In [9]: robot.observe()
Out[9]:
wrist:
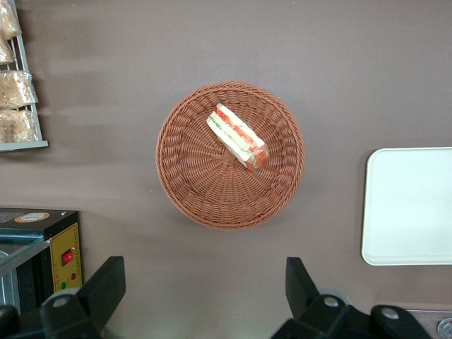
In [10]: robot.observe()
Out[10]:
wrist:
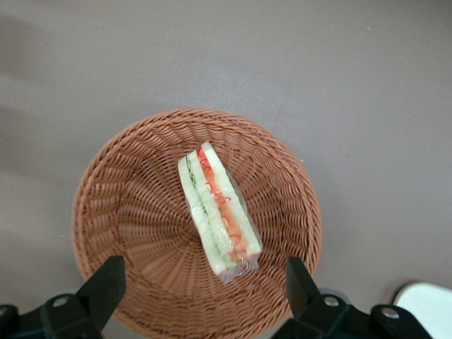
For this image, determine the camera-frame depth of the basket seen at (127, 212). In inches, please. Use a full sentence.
Relative to the camera, the basket seen at (127, 212) sits at a depth of 14.2 in.
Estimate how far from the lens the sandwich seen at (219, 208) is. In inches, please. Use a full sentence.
The estimated depth of the sandwich seen at (219, 208) from the camera is 10.5 in.
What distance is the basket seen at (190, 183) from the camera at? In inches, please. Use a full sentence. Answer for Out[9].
The depth of the basket seen at (190, 183) is 23.4 in.
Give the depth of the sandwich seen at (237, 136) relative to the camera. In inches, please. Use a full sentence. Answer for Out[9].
Along the camera's viewing axis, the sandwich seen at (237, 136) is 18.9 in out.
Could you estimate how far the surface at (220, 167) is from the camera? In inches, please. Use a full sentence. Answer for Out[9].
The distance between the lens and the surface at (220, 167) is 23.0 in.
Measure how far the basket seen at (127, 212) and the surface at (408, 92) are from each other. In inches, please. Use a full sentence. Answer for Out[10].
From the basket seen at (127, 212) to the surface at (408, 92) it is 15.5 in.
